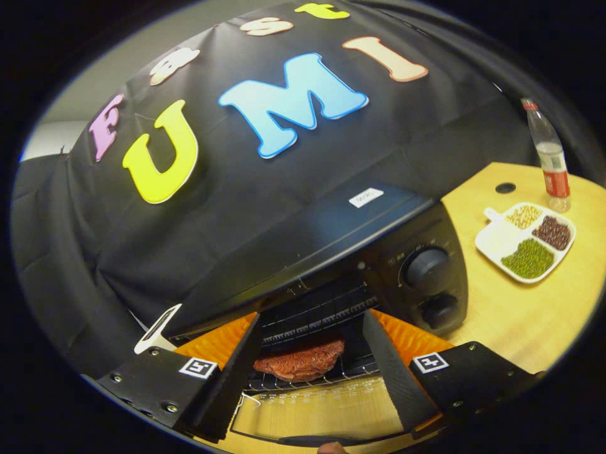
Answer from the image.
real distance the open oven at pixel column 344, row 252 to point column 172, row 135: 62.4 cm
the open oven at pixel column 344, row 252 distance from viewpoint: 12.1 cm
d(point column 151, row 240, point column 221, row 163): 38.7 cm
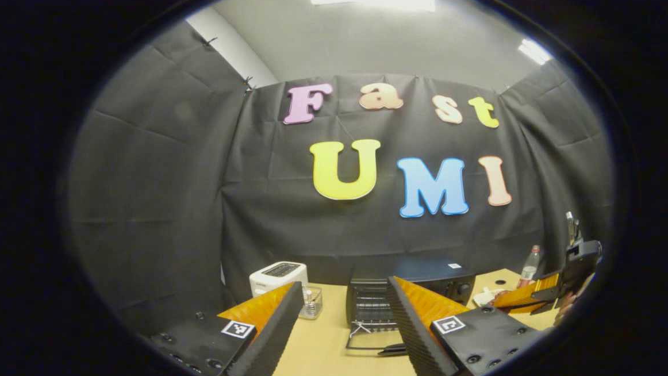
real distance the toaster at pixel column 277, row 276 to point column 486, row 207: 101.6 cm
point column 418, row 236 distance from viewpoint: 75.6 cm
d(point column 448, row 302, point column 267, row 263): 94.9 cm
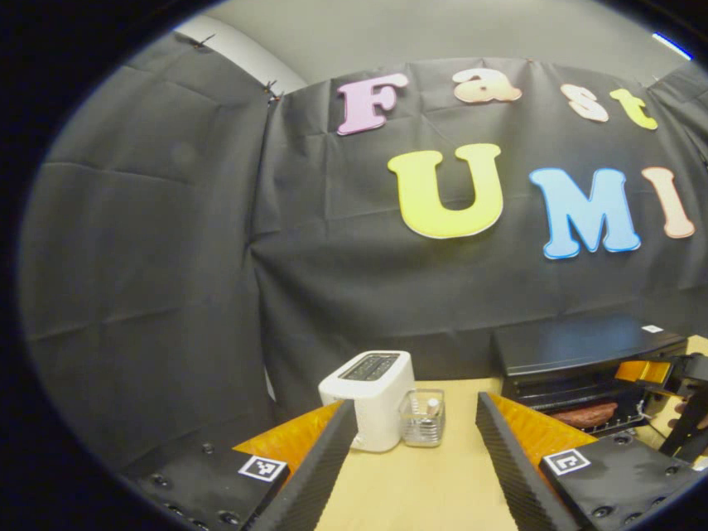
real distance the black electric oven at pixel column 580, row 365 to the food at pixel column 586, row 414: 12.9 cm
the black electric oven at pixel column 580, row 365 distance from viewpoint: 24.5 cm
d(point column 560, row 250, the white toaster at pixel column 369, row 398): 66.9 cm
